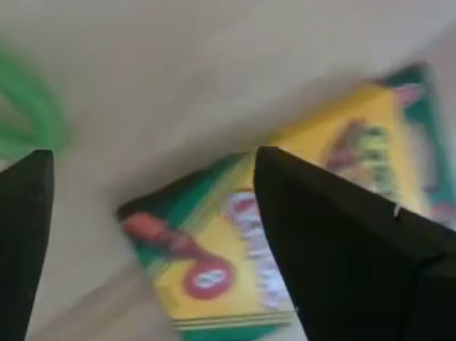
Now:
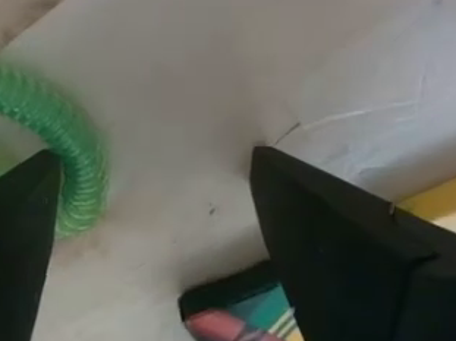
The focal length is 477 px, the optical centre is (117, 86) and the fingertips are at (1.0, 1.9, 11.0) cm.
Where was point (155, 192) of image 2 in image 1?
[102, 125]
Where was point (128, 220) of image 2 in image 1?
[80, 146]
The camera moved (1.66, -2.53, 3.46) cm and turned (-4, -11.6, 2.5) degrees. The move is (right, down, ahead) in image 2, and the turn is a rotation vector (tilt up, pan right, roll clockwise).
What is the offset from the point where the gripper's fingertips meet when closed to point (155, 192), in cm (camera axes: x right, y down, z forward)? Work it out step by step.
Match in image 1: (102, 125)
Lens distortion: small
With the camera's turn undone = (102, 125) rotated by (4, 11.6, -2.5) degrees = (200, 90)
Parallax in y = 90 − 192 = -102 px
Pixels from centre = 90 − 86 = 4 px
Depth = (focal length × move down − pixels from centre × move ahead) / parallax = (477 × (-2.53) − 4 × 3.46) / (-102) = (-1206.81 − 13.84) / (-102) = -1220.65 / (-102) = 12.0 cm
Right of the camera = (x − centre x) × depth / focal length = (155 − 117) × 12.0 / 477 = 1.0 cm
Down from the camera = (y − centre y) × depth / focal length = (192 − 86) × 12.0 / 477 = 2.7 cm
From the fingertips = (right, down, depth) − fingertips = (1.0, 2.7, 12.0) − (1.0, 1.9, 11.0) = (0.0, 0.8, 1.0) cm
Would the fingertips close on that exact spot? maybe
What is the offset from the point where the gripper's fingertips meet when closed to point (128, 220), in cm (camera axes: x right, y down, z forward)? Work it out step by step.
Match in image 1: (80, 146)
Lens distortion: small
With the camera's turn undone = (80, 146) rotated by (4, 11.6, -2.5) degrees = (179, 112)
Parallax in y = 112 − 220 = -108 px
Pixels from centre = 112 − 86 = 26 px
Depth = (focal length × move down − pixels from centre × move ahead) / parallax = (477 × (-2.53) − 26 × 3.46) / (-108) = (-1206.81 − 89.96) / (-108) = -1296.77 / (-108) = 12.0 cm
Right of the camera = (x − centre x) × depth / focal length = (128 − 117) × 12.0 / 477 = 0.3 cm
Down from the camera = (y − centre y) × depth / focal length = (220 − 86) × 12.0 / 477 = 3.4 cm
From the fingertips = (right, down, depth) − fingertips = (0.3, 3.4, 12.0) − (1.0, 1.9, 11.0) = (-0.7, 1.5, 1.0) cm
Would the fingertips close on that exact spot? maybe
